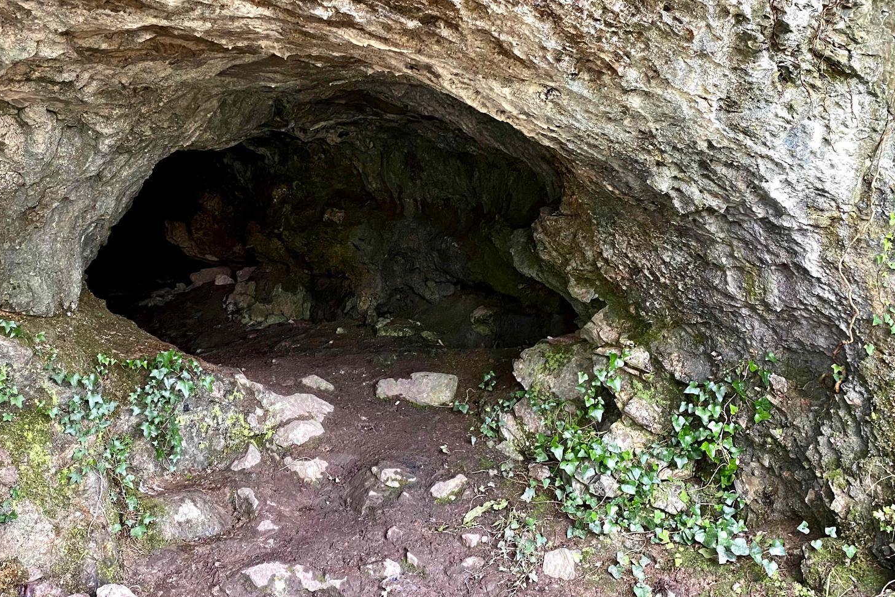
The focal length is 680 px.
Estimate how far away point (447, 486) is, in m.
4.488
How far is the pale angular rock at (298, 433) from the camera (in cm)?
503.9
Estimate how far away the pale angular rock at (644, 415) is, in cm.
438.3
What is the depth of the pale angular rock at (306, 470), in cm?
477.3
